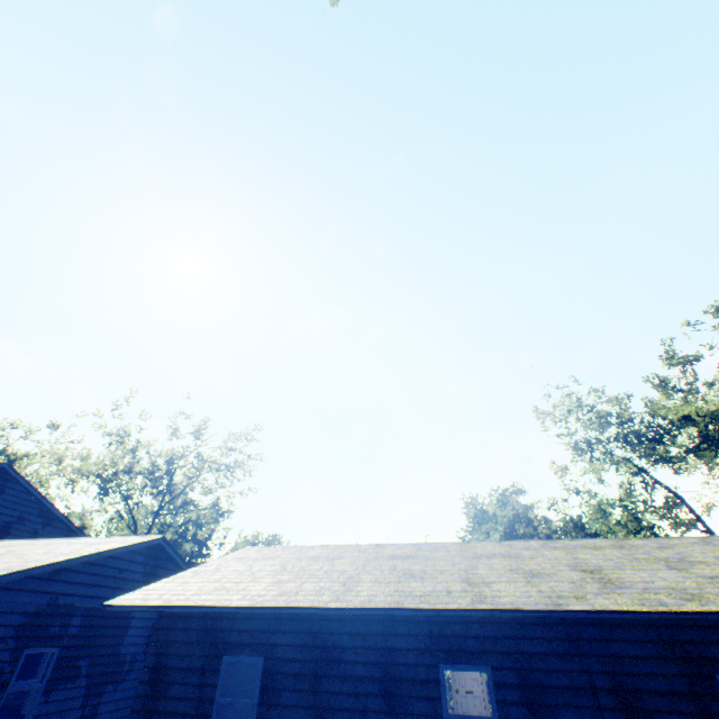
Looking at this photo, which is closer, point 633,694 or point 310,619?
point 633,694

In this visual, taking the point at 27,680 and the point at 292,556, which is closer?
the point at 292,556

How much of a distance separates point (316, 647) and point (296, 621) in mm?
725

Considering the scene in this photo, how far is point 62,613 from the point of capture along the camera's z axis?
1016 cm

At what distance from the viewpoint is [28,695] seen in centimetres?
1562

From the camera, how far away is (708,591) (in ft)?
23.0

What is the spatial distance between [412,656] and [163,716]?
19.0ft

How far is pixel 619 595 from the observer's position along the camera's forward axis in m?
7.07

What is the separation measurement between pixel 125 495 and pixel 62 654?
32411mm

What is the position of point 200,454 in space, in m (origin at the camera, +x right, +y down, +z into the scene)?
(-15.99, 9.55, 36.16)

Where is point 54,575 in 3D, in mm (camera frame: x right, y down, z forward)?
(-8551, 6063, 10078)

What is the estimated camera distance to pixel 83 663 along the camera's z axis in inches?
416

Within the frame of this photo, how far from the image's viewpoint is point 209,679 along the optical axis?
830cm

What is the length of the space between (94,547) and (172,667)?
5.10 meters

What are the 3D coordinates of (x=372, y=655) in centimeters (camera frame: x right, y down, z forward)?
(28, 650, 789)

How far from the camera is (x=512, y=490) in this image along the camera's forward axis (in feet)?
242

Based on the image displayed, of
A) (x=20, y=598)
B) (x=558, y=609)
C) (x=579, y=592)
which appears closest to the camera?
(x=558, y=609)

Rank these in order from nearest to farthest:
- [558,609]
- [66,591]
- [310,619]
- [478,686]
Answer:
[558,609], [310,619], [66,591], [478,686]

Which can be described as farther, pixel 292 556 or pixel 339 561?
pixel 292 556

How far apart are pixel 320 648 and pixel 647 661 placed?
21.6 feet

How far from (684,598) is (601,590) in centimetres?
133

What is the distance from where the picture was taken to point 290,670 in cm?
806

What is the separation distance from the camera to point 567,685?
6.95m
